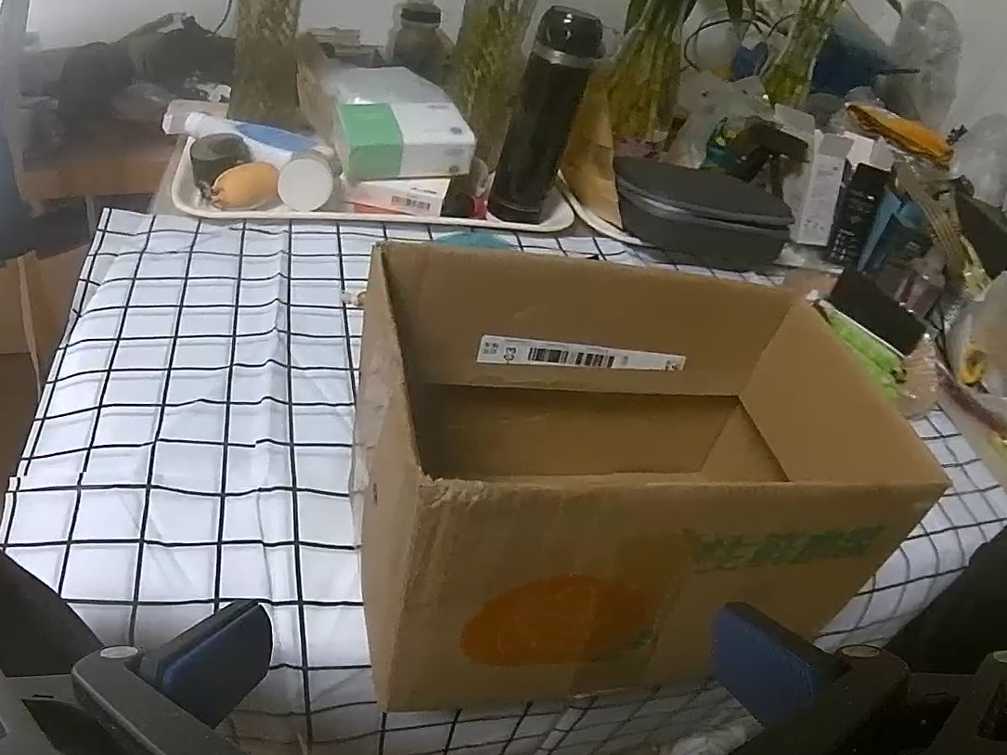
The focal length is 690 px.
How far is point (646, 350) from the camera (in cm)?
39.0
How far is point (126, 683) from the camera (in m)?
0.08
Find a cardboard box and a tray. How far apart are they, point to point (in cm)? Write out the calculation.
Cardboard box: pixel (593, 456), depth ≈ 44.7 cm
Tray: pixel (181, 192), depth ≈ 59.5 cm
Gap in the image plane ≈ 45.1 cm
Depth gap = 59.5 − 44.7 = 14.8 cm
Straight-line distance = √(gap in the image plane² + depth gap²) = √(45.1² + 14.8²) = 47.5 cm
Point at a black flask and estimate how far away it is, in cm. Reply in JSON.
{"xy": [568, 41], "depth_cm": 56.3}
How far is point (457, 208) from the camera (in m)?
0.67
